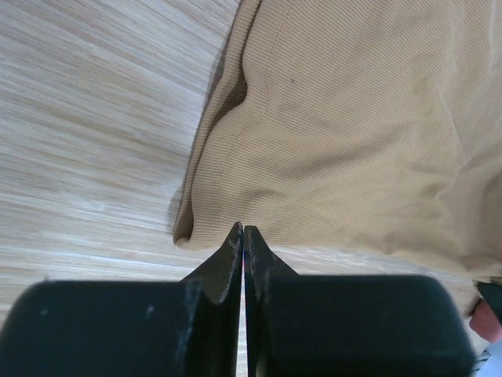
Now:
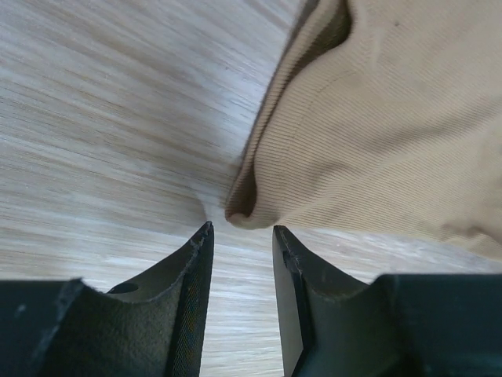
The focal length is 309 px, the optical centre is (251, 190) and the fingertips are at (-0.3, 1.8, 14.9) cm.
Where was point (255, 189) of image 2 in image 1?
[193, 217]
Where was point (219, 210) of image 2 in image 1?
[168, 236]
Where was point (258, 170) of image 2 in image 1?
[194, 201]
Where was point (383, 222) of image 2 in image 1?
[320, 236]
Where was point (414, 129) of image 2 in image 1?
[328, 157]
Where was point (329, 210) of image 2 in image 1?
[266, 230]
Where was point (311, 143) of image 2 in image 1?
[238, 175]
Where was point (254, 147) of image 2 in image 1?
[190, 183]
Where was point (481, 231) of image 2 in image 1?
[423, 242]
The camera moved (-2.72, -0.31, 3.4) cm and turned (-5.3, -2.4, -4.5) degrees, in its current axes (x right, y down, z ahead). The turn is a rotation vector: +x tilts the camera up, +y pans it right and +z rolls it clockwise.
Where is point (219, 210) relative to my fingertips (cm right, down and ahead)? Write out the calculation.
Match in image 1: (168, 236)
Lens distortion: small
Without the rotation = (168, 236) rotated by (5.3, 2.4, 4.5) degrees = (180, 201)
Disparity in x = 180 - 219 = -39 px
Pixels from centre = 180 - 251 = -71 px
Depth = (focal length * move right - pixels from centre * move ahead) / disparity = (309 * (-2.72) - (-71) * 3.4) / (-39) = (-840.48 - (-241.4)) / (-39) = -599.08 / (-39) = 15.4 cm
Right of the camera = (x - centre x) * depth / focal length = (219 - 251) * 15.4 / 309 = -1.6 cm
Down from the camera = (y - centre y) * depth / focal length = (210 - 190) * 15.4 / 309 = 1.0 cm
Offset = (right, down, depth) - fingertips = (-1.6, 1.0, 15.4) - (-0.3, 1.8, 14.9) = (-1.3, -0.8, 0.5) cm
Between the fingers? maybe
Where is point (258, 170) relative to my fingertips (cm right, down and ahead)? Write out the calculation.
Match in image 1: (194, 201)
Lens distortion: small
Without the rotation = (194, 201) rotated by (5.3, 2.4, 4.5) degrees = (208, 168)
Disparity in x = 208 - 258 = -50 px
Pixels from centre = 208 - 251 = -43 px
Depth = (focal length * move right - pixels from centre * move ahead) / disparity = (309 * (-2.72) - (-43) * 3.4) / (-50) = (-840.48 - (-146.2)) / (-50) = -694.28 / (-50) = 13.9 cm
Right of the camera = (x - centre x) * depth / focal length = (258 - 251) * 13.9 / 309 = 0.3 cm
Down from the camera = (y - centre y) * depth / focal length = (170 - 190) * 13.9 / 309 = -0.9 cm
Offset = (right, down, depth) - fingertips = (0.3, -0.9, 13.9) - (-0.3, 1.8, 14.9) = (0.6, -2.7, -1.0) cm
Between the fingers? no
